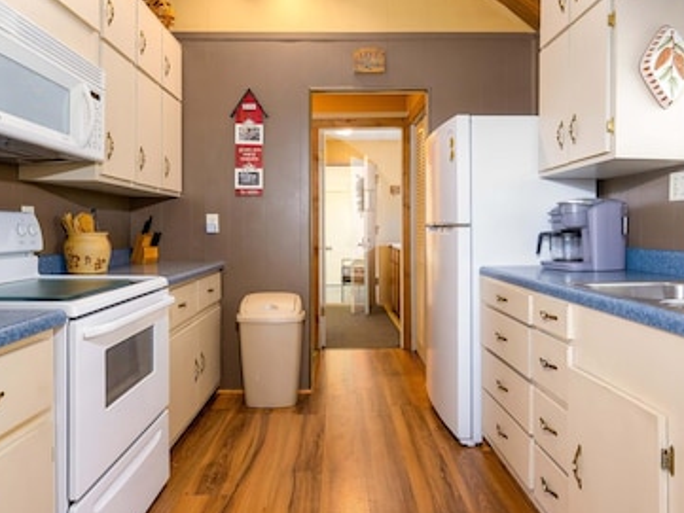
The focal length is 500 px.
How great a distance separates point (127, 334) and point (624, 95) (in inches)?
77.0

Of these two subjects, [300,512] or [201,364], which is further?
[201,364]

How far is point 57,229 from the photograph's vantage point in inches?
93.1

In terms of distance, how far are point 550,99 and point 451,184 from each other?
61 centimetres

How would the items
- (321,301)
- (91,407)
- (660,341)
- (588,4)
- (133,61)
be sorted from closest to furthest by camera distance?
(660,341) < (91,407) < (588,4) < (133,61) < (321,301)

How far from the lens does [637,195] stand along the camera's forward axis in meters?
2.26

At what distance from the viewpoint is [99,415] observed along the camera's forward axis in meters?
1.52

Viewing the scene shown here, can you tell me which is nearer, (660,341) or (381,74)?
(660,341)

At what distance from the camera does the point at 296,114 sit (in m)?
3.34

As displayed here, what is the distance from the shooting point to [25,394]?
121 cm

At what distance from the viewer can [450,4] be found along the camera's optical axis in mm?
3327

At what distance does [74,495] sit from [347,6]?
3129 millimetres

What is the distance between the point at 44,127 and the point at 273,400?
81.7 inches

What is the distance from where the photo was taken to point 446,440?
2.64 m

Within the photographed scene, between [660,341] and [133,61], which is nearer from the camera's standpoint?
[660,341]

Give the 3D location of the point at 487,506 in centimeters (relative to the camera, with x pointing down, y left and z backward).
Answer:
(98, -57, -203)

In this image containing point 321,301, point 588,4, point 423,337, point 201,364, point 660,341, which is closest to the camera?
point 660,341

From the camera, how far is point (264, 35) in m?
3.31

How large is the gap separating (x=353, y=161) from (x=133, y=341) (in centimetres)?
515

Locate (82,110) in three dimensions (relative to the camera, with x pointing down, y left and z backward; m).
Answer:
(-0.55, 0.97, -1.85)

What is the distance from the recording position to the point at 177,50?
3.14 m

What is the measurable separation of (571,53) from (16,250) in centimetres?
239

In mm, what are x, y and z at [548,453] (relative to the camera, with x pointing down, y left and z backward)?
(682, -721, -1793)
